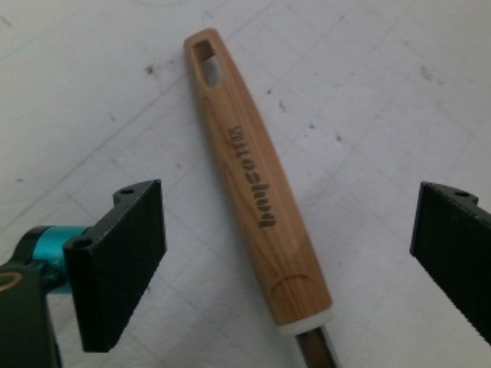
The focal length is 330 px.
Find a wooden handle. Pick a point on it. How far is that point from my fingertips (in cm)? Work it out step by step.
Where the fingertips would meet: pixel (284, 206), depth ≈ 11.4 cm
Wooden handle: pixel (269, 216), depth ≈ 11.5 cm
Ahead = object depth − fingertip depth = 11.5 − 11.4 = 0.1 cm
Right of the fingertips ≈ -0.5 cm
Down from the fingertips ≈ 0.4 cm
Total distance = √(ahead² + right² + down²) = √(0.1² + (-0.5)² + 0.4²) = 0.6 cm
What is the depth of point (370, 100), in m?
0.168
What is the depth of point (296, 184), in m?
0.144
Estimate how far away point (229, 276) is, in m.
0.126
